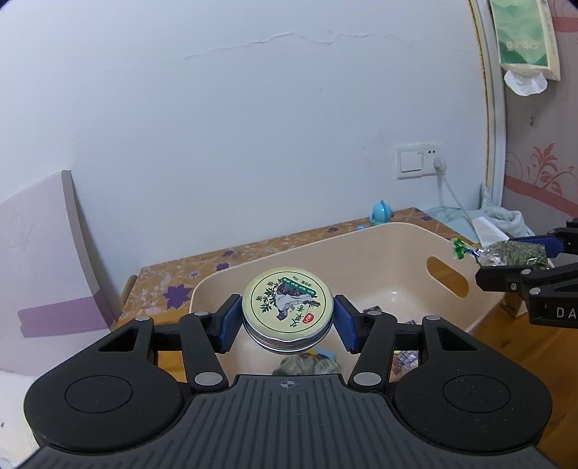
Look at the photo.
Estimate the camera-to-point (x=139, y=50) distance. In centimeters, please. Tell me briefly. Close to 40 centimeters.
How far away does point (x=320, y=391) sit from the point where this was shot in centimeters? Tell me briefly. Roughly 6 centimeters from the viewpoint.
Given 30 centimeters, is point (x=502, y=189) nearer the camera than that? no
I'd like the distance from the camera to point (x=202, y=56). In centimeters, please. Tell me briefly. Somewhere near 44 centimeters.
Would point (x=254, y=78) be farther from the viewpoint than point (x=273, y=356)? yes
